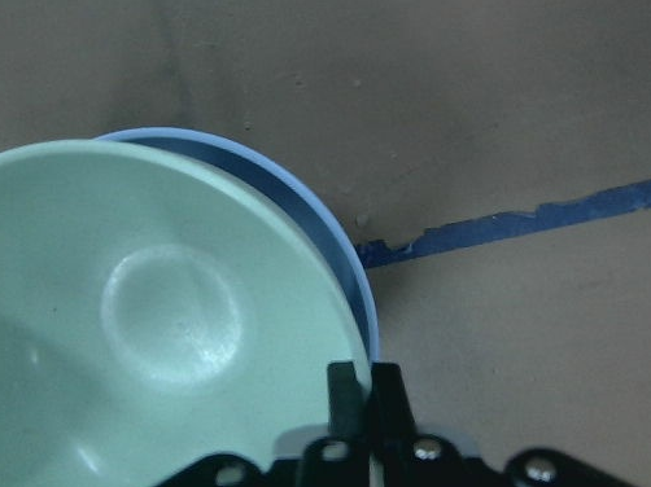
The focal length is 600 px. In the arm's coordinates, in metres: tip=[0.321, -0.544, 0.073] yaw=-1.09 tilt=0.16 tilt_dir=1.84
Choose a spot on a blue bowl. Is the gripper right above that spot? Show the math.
Blue bowl: pixel (214, 150)
Going straight down, the gripper lands at: (382, 320)
Offset right in the image ≈ -0.059 m
Offset up in the image ≈ 0.067 m
Image right, in the arm's axes = (cos(yaw), sin(yaw)) = (cos(-1.09), sin(-1.09)) = (0.462, -0.887)
Image up, in the arm's axes = (-sin(yaw), cos(yaw)) = (0.887, 0.462)
Move = offset right × image right + offset up × image up = -0.059 × (0.462, -0.887) + 0.067 × (0.887, 0.462) = (0.032, 0.083) m
Goal = tip + move = (0.321, -0.544) + (0.032, 0.083) = (0.353, -0.461) m
Length of the move = √(0.032² + 0.083²) = 0.089 m
Lined up (within 0.02 m)? 0.089 ≥ 0.02, so no
